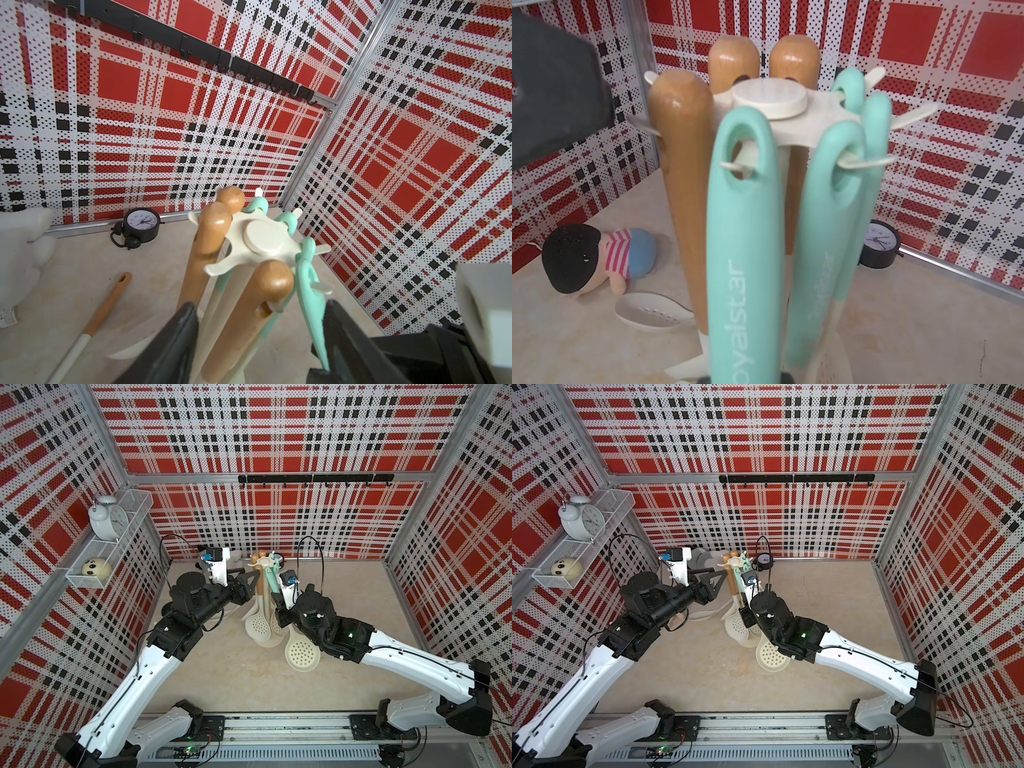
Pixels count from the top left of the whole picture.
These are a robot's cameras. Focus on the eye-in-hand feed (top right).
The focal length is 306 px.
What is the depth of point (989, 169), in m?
0.496
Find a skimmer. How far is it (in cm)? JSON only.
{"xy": [743, 289], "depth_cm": 7.5}
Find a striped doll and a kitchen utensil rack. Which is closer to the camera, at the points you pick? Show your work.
Striped doll: at (595, 260), depth ≈ 50.5 cm
Kitchen utensil rack: at (767, 95), depth ≈ 10.3 cm
Depths: 10.3 < 50.5
Closer: kitchen utensil rack
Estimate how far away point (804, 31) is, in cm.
51.7
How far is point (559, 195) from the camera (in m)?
0.659
